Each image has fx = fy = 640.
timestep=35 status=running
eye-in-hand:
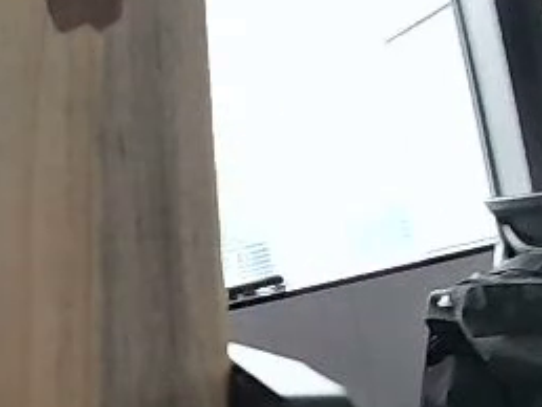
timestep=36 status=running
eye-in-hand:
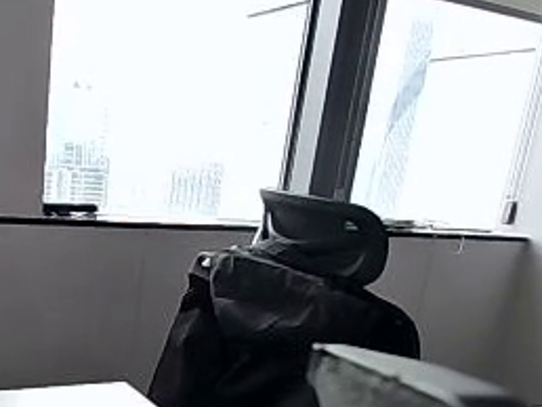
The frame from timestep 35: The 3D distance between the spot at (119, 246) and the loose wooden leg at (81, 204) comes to 0.8 centimeters.
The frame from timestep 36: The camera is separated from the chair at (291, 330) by 104.8 centimeters.
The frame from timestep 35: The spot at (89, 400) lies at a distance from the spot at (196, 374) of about 1.5 centimeters.
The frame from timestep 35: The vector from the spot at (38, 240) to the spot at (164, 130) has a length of 2.4 centimeters.
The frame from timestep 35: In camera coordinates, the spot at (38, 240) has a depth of 8.0 centimeters.
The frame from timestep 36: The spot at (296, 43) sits 221.8 centimeters from the camera.
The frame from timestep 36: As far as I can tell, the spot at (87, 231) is 160.9 centimeters from the camera.
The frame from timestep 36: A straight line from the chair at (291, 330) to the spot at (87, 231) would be 76.1 centimeters long.
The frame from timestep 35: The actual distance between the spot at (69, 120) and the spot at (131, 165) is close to 1.0 centimeters.
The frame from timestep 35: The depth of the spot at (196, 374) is 8.0 centimeters.
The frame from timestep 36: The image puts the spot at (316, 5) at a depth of 223.1 centimeters.
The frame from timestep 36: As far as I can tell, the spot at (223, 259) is 121.7 centimeters from the camera.
